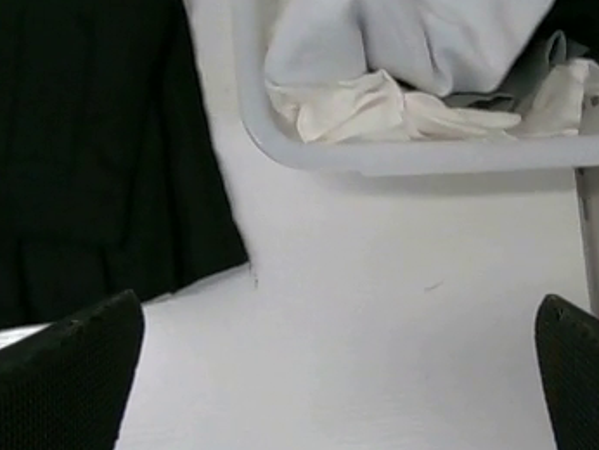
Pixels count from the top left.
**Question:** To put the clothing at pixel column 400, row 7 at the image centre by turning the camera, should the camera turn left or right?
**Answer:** right

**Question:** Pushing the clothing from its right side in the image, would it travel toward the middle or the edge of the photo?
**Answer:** the middle

